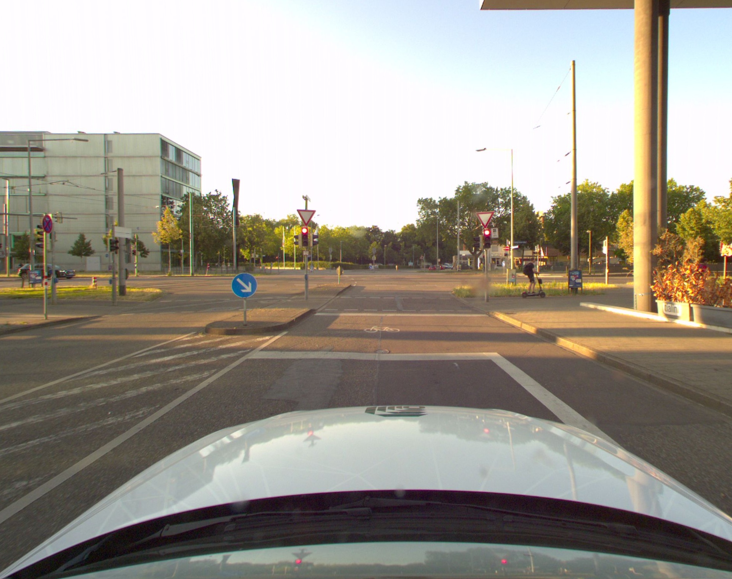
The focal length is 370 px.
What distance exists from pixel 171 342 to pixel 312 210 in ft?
31.1

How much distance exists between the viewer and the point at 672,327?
25.0ft

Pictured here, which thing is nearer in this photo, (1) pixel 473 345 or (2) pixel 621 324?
(1) pixel 473 345

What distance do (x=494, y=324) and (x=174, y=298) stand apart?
1589cm

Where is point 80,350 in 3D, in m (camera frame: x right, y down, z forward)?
(-5.29, 1.11, 7.32)

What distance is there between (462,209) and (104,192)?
230 feet

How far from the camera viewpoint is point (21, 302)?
17487mm

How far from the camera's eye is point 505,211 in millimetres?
67187

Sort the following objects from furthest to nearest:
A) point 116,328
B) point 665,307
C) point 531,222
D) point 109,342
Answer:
point 531,222, point 116,328, point 665,307, point 109,342

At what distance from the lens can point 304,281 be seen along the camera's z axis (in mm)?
30312

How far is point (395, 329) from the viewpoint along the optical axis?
883 cm

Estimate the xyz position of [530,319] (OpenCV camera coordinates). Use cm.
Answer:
(432, 77, 940)

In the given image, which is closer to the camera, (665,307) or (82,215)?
(665,307)

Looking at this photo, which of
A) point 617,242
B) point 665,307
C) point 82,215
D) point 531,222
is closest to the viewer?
point 665,307

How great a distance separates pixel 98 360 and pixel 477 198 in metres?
68.8

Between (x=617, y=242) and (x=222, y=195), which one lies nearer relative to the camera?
(x=617, y=242)

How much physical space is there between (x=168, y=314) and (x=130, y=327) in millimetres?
2834

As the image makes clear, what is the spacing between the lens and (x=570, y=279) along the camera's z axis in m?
18.0

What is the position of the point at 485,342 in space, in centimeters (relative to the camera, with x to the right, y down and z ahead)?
(239, 102, 724)

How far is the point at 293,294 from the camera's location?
63.1 feet

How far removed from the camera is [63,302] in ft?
57.4

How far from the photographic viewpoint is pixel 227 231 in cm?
7306

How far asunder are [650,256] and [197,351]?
12.2 m
